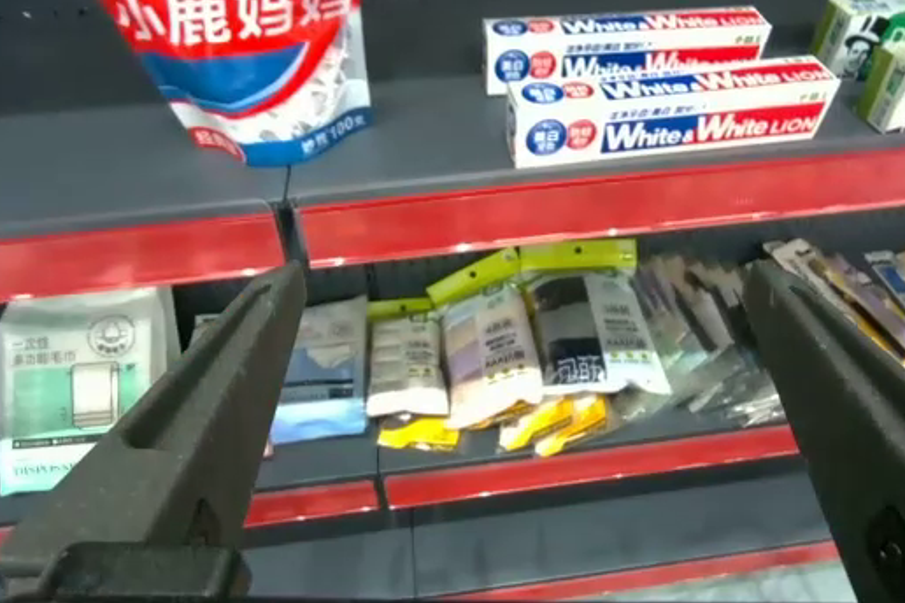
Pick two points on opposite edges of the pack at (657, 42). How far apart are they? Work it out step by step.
Real span: about 20.4 cm
Edges: (487, 57), (768, 33)
Span in the image = sqrt((768 - 487)^2 + (57 - 33)^2) = 282 px
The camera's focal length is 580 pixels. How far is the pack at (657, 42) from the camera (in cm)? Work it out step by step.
Distance from the camera = focal length * real span / span in the image = 580 * 20.4 / 282 = 42.0 cm
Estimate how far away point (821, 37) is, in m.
0.440
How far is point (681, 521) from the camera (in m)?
0.871
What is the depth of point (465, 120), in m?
0.409
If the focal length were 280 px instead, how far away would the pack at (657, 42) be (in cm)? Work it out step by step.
Distance from the camera = focal length * real span / span in the image = 280 * 20.4 / 282 = 20.3 cm
